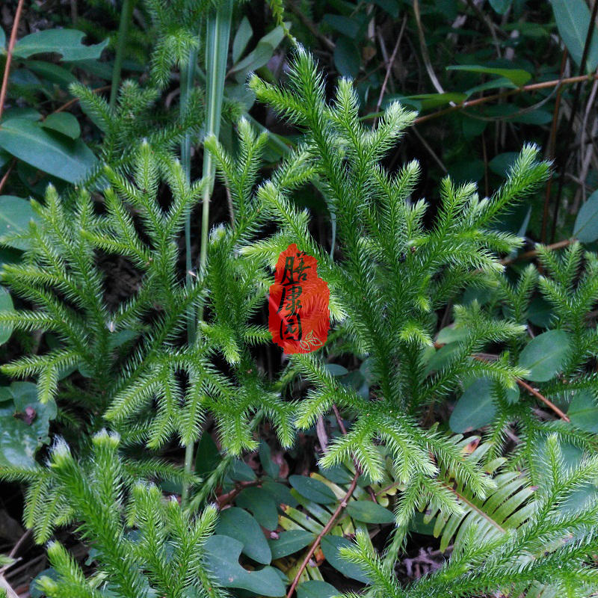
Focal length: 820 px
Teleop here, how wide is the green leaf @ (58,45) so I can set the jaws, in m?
0.020 m
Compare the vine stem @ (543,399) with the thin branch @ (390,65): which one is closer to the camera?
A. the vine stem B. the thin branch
A. the vine stem
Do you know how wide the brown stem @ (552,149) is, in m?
0.003 m
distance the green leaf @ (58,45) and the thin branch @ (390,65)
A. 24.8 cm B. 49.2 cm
A. 24.8 cm
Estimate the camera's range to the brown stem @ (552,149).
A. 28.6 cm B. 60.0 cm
B. 60.0 cm
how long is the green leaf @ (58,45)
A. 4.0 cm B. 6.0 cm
B. 6.0 cm
